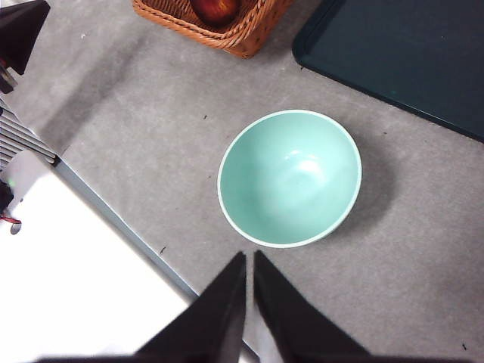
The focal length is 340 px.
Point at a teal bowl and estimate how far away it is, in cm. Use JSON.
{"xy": [290, 181], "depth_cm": 33.2}
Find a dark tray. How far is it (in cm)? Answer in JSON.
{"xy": [412, 53], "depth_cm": 33.1}
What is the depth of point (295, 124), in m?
0.30
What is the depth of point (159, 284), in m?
0.34
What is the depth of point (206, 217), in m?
0.35
